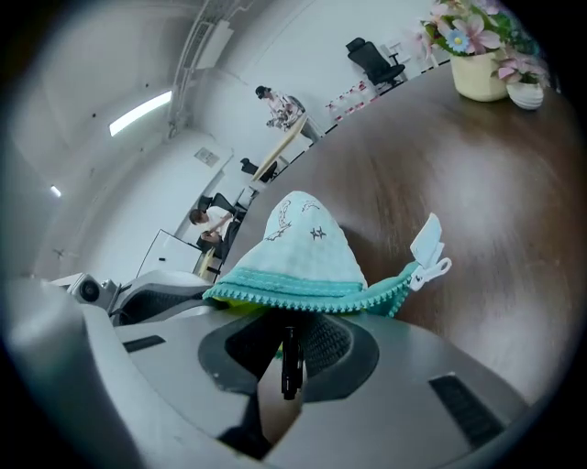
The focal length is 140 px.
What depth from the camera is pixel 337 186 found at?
258mm

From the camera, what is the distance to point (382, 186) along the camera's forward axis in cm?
17.6

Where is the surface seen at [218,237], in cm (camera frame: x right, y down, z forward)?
(-112.7, 8.9, 192.3)

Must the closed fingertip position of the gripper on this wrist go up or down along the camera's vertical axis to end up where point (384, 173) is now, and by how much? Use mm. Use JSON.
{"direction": "up", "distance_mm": 142}

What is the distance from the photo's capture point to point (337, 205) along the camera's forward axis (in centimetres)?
23.4

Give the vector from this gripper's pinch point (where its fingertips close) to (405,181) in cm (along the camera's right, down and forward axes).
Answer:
(15.3, -11.9, 4.1)

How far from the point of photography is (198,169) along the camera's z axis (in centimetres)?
281.5

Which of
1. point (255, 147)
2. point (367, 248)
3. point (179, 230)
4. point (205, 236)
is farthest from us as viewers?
point (255, 147)

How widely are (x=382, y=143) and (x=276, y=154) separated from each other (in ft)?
5.20

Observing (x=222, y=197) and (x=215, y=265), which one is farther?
(x=215, y=265)

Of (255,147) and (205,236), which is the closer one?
(205,236)

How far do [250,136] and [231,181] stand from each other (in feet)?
4.21

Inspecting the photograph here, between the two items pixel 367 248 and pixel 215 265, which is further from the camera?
pixel 215 265

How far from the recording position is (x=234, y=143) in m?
3.28

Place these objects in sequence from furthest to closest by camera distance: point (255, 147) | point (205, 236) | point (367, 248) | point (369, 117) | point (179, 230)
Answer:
point (255, 147) > point (179, 230) > point (205, 236) > point (369, 117) > point (367, 248)

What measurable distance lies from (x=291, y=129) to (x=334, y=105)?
1199mm

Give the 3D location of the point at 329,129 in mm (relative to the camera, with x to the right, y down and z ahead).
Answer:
(768, -2212, 2552)

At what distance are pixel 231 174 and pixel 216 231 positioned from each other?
2.27 m

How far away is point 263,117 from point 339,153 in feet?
11.20

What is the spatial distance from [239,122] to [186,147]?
4.898 ft

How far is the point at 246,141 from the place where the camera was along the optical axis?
319.4 centimetres

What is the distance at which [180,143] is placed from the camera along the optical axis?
2540mm

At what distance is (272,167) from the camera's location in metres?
3.28

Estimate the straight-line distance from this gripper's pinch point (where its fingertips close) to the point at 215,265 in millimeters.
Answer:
2962

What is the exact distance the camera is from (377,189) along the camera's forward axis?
0.593 ft

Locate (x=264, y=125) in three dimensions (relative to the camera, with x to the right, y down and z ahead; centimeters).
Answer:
(-69.5, -251.5, 275.3)

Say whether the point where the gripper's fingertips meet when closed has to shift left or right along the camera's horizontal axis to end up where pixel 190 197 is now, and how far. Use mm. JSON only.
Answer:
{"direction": "left", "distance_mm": 2279}
